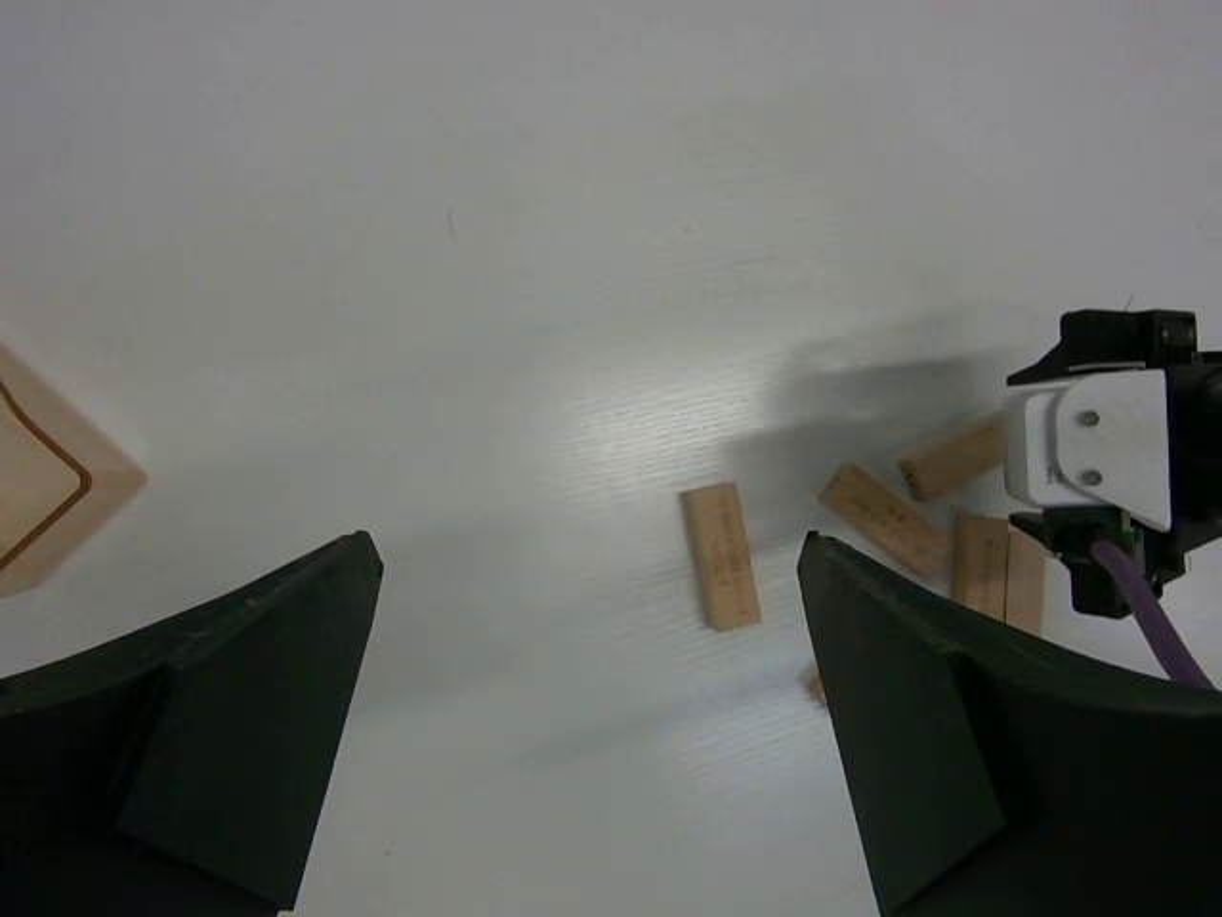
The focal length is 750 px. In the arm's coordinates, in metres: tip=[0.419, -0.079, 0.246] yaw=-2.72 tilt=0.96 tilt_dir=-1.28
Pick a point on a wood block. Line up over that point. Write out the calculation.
Wood block: pixel (863, 501)
Where the gripper would land: (518, 532)
Offset right in the picture ≈ 0.183 m
Offset up in the picture ≈ 0.014 m
Picture right, in the arm's axes = (cos(yaw), sin(yaw)) = (cos(-2.72), sin(-2.72)) = (-0.912, -0.409)
Picture up, in the arm's axes = (-sin(yaw), cos(yaw)) = (0.409, -0.912)
Move = offset right × picture right + offset up × picture up = 0.183 × (-0.912, -0.409) + 0.014 × (0.409, -0.912) = (-0.161, -0.088) m
Target = tip + move = (0.419, -0.079) + (-0.161, -0.088) = (0.258, -0.167) m
Length of the move = √((-0.161)² + (-0.088)²) = 0.183 m
Lined up before the move (within 0.02 m)? 0.183 ≥ 0.02, so no
